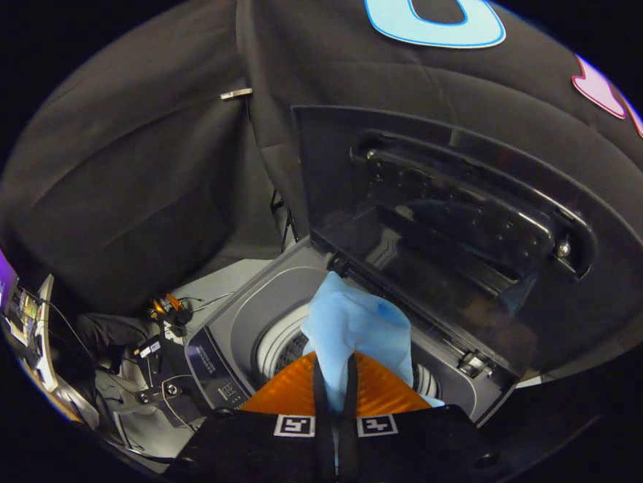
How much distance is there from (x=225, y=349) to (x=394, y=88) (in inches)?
23.13

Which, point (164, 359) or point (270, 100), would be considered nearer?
point (164, 359)

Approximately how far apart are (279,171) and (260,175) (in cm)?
9.9

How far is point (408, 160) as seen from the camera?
0.439 feet

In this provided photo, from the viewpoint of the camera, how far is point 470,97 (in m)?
0.278

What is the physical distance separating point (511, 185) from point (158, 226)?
97.0 centimetres

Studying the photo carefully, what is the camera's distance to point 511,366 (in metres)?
0.137

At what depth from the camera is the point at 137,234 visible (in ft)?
2.265

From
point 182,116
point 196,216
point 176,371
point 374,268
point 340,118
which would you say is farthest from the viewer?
point 196,216

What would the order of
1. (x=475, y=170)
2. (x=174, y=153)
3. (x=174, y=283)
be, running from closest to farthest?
(x=475, y=170)
(x=174, y=153)
(x=174, y=283)

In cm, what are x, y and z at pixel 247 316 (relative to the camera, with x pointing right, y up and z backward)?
(-9.9, -11.1, -28.9)

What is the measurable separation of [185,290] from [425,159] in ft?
4.036

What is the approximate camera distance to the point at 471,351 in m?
0.174

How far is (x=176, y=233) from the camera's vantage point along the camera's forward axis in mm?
826

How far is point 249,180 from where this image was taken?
0.895 meters

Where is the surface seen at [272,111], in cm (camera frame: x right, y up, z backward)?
(-16.7, 48.9, -66.1)

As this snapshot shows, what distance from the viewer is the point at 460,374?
168 mm

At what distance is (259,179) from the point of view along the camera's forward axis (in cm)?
90.4

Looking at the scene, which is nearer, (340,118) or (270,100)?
(340,118)

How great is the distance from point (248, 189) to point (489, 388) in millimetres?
990

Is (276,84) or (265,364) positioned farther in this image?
(276,84)

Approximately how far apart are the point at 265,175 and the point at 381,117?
2.752 ft

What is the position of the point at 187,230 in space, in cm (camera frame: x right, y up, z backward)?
(-54.2, 6.0, -85.7)
